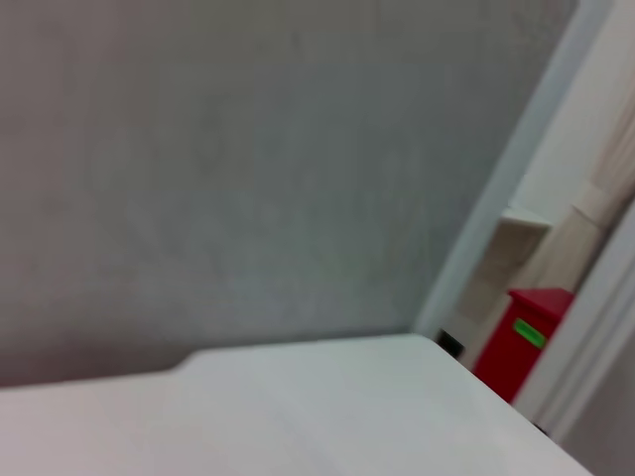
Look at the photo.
Question: Distance of the red box at [521, 337] from the lens?
(A) 0.200 m
(B) 0.377 m
(C) 0.710 m
(D) 1.337 m
Answer: D

Question: Distance of the table at [299, 407] from the lens?
(A) 0.543 m
(B) 1.527 m
(C) 0.911 m
Answer: A

Question: Distance of the surface at [630, 139] from the lens?
(A) 1.476 m
(B) 2.645 m
(C) 0.460 m
(D) 0.824 m
Answer: A

Question: Distance of the surface at [103, 124] from the lens?
(A) 0.122 m
(B) 0.228 m
(C) 0.427 m
Answer: C

